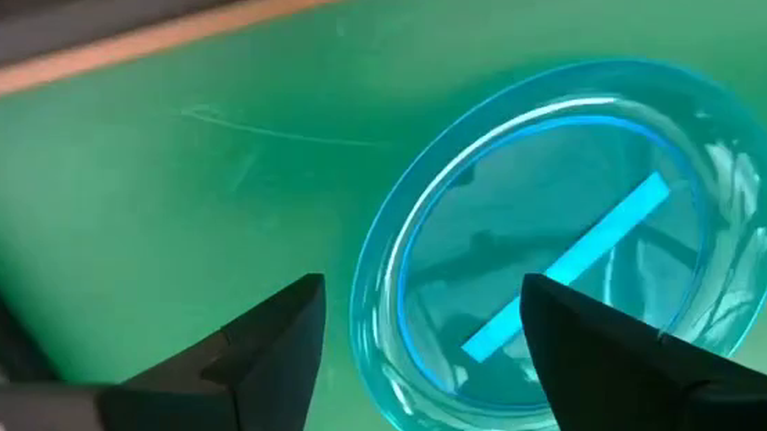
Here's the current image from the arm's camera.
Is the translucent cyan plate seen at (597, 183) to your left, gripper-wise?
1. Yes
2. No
2
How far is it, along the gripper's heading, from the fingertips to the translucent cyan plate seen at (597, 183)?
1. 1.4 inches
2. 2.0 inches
2
